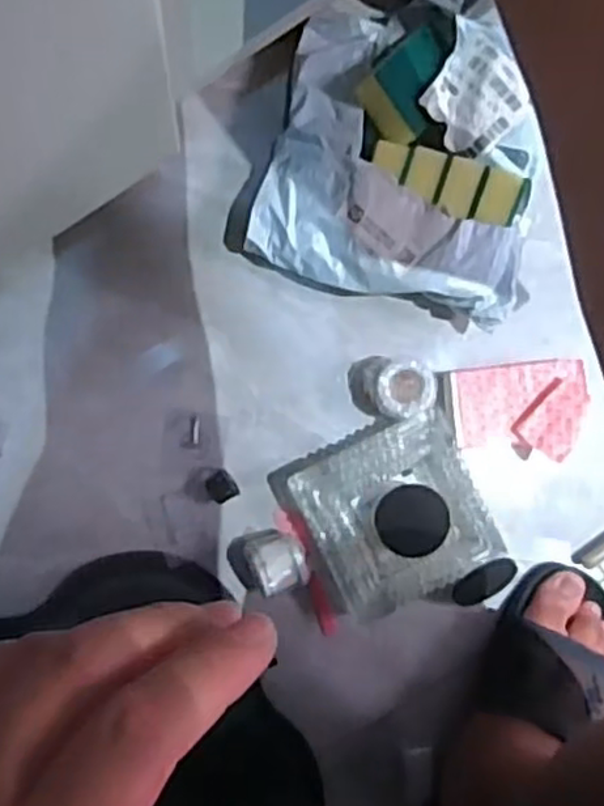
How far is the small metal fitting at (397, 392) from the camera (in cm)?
72.0
